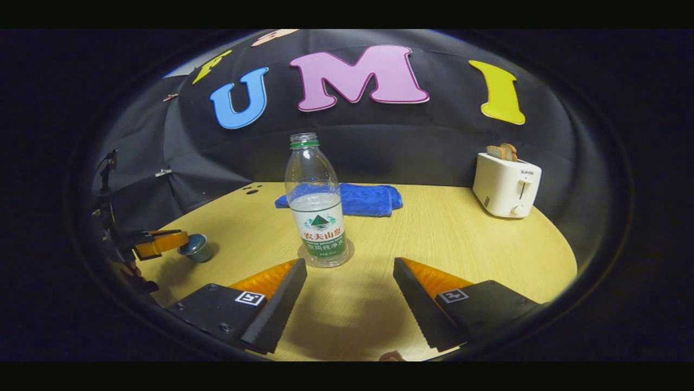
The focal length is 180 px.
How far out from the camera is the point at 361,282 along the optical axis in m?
0.23

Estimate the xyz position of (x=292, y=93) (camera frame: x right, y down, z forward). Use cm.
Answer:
(-17.6, -47.4, 47.6)

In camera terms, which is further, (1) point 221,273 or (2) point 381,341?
(1) point 221,273

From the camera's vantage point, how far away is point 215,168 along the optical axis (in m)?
0.66

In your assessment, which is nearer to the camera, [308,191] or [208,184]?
[308,191]

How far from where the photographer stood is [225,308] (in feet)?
0.20

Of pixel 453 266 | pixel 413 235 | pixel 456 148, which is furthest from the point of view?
pixel 456 148

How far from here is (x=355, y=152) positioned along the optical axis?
1.939 ft

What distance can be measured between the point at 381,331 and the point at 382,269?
0.11m

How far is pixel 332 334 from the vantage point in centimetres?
15.3

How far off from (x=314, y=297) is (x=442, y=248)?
22.1 cm

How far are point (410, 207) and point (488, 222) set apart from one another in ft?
0.66

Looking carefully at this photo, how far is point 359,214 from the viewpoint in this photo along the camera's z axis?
0.41 meters

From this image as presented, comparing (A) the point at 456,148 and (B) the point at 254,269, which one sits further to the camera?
(A) the point at 456,148

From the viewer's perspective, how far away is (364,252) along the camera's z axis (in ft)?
0.94

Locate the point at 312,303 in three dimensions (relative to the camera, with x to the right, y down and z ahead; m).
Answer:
(-0.038, 0.131, 0.198)

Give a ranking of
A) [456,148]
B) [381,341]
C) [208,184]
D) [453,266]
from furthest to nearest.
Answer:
[208,184] → [456,148] → [453,266] → [381,341]

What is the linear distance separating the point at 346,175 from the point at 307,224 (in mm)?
481

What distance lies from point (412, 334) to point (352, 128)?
61.3cm

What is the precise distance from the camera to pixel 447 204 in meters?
0.41

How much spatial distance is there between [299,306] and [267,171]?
2.287 feet

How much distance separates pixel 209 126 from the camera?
21.67 inches

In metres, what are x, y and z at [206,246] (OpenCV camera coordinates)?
(-0.275, 0.078, 0.274)
